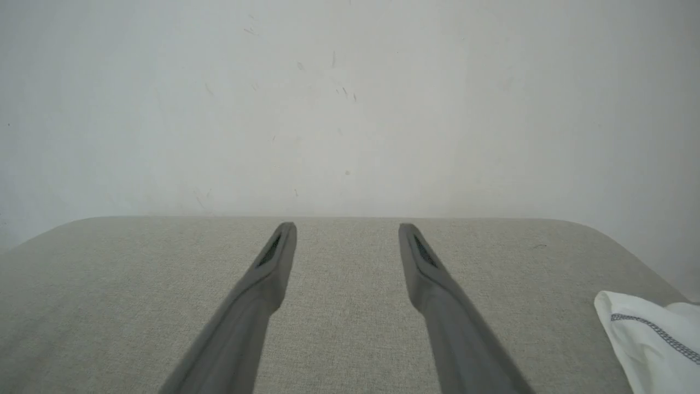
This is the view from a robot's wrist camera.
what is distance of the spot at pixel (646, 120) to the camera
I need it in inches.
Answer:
Approximately 17.8 inches.
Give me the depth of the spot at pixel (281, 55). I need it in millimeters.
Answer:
Approximately 492 millimeters.
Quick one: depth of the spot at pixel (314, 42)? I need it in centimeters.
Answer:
Approximately 47.4 centimeters.
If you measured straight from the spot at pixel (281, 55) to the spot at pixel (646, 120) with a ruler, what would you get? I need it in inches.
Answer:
Approximately 26.3 inches.
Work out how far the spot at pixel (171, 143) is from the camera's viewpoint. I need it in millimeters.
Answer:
Approximately 617 millimeters.
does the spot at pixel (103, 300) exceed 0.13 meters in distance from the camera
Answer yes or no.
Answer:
Yes.
